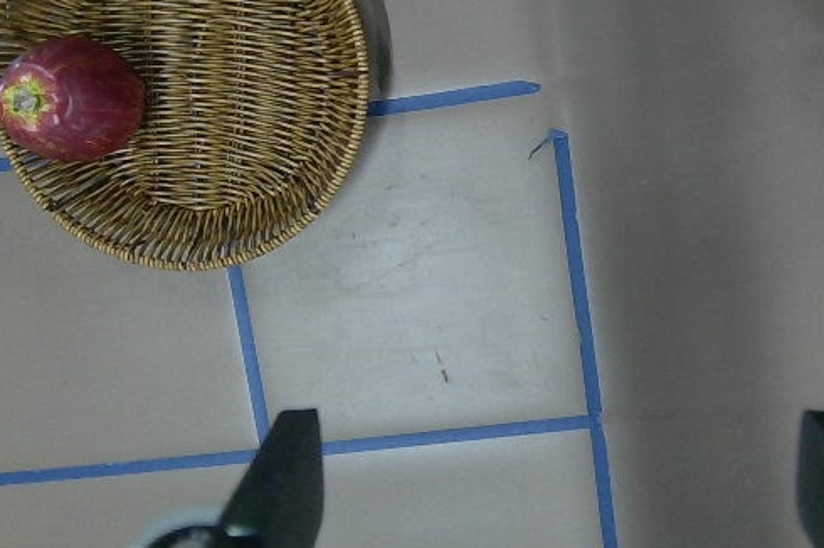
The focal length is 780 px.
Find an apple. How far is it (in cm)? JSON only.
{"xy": [68, 100], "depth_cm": 45.9}
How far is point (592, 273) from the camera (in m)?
0.53
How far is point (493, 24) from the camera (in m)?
0.51
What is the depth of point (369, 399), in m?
0.55
